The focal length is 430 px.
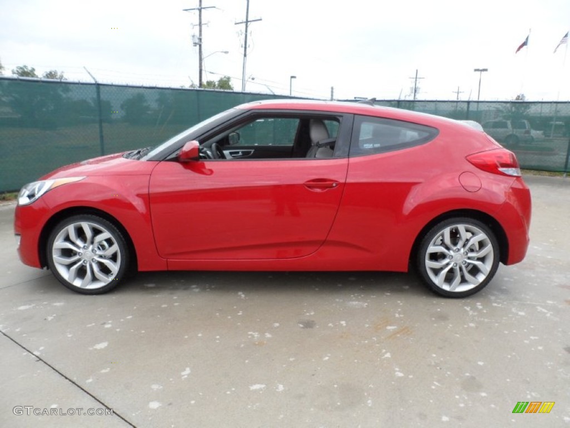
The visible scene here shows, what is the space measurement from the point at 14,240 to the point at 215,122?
328 cm

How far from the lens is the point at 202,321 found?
127 inches

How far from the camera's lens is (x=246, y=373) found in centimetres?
259

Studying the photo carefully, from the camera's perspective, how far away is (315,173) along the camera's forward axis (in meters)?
3.39

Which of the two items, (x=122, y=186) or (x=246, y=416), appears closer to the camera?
(x=246, y=416)

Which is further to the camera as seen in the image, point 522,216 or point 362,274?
point 362,274

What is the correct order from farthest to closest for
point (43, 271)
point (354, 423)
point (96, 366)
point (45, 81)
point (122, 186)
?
point (45, 81)
point (43, 271)
point (122, 186)
point (96, 366)
point (354, 423)

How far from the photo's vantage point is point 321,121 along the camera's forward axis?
12.9 ft

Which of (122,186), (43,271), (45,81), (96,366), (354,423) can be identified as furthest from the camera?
(45,81)

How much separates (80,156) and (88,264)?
5.15 m

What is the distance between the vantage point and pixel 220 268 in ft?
11.7

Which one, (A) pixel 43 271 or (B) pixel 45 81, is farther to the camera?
(B) pixel 45 81

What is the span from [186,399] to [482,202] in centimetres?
259

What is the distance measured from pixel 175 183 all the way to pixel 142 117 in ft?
20.3

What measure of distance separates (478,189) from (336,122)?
1.27m

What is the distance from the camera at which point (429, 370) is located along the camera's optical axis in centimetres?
264

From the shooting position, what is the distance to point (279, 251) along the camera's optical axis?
350 cm

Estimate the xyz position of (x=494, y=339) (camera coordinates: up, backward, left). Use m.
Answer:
(-0.87, -3.03, -1.46)

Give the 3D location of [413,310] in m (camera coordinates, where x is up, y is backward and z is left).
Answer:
(-0.76, -3.45, -1.02)

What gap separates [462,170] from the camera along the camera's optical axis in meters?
3.46

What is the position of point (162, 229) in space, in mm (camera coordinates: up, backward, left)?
(-122, -3459, 978)

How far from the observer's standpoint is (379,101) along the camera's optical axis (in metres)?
13.5

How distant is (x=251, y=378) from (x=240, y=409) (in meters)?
0.27
